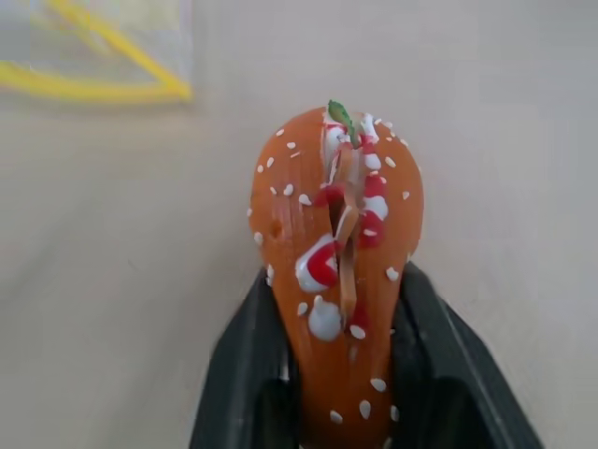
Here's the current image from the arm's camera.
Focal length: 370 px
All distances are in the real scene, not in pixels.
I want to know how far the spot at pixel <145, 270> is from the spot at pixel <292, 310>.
approx. 6.6 cm
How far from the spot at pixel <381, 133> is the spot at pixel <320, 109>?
approx. 1.7 cm
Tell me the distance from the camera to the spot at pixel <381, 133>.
approx. 9.0 cm
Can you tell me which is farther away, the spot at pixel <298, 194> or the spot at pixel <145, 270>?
the spot at pixel <145, 270>
